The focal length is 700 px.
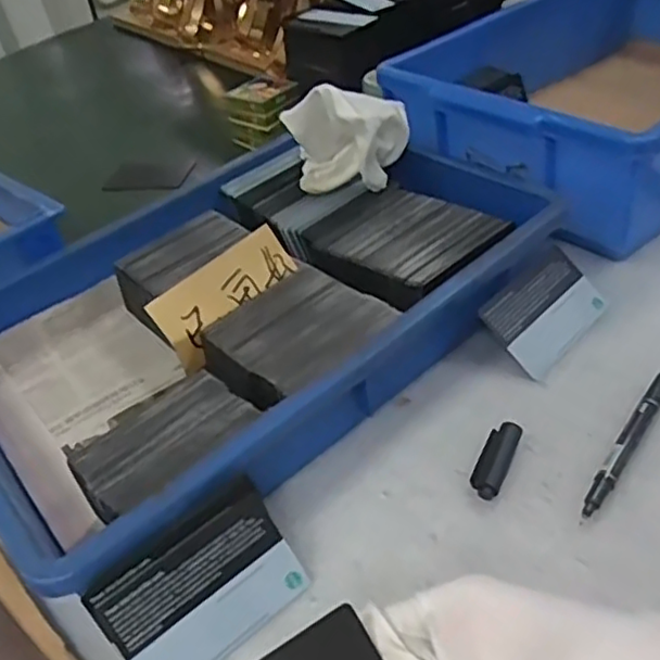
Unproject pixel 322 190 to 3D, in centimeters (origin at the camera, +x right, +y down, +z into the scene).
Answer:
(-0.5, -9.8, 49.4)

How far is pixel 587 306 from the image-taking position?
44.3 cm

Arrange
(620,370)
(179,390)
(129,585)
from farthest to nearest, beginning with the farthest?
(620,370)
(179,390)
(129,585)

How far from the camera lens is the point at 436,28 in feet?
2.369

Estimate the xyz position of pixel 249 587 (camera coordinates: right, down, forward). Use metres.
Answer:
(-0.038, 0.121, 0.330)

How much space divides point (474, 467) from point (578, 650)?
0.536 ft

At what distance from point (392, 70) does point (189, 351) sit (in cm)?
28.2

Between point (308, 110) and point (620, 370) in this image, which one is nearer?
point (620, 370)

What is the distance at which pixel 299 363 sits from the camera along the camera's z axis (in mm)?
375

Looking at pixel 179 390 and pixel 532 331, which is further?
pixel 532 331

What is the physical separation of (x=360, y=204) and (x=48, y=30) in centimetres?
129.1

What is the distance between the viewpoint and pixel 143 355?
480 millimetres

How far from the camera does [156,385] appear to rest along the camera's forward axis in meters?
0.454

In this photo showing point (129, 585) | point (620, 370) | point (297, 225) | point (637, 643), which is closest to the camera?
point (637, 643)

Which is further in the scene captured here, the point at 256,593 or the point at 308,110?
the point at 308,110

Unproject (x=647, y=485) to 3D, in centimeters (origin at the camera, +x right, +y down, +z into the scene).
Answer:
(15.8, 7.7, 34.9)

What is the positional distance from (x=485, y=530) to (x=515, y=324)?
0.132 metres

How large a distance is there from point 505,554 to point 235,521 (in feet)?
0.426

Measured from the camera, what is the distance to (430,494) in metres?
0.366

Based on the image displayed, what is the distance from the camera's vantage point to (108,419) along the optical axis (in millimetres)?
435

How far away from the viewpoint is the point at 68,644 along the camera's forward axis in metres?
0.329

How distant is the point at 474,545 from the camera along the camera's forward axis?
0.341 metres

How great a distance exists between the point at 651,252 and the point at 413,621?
351 mm
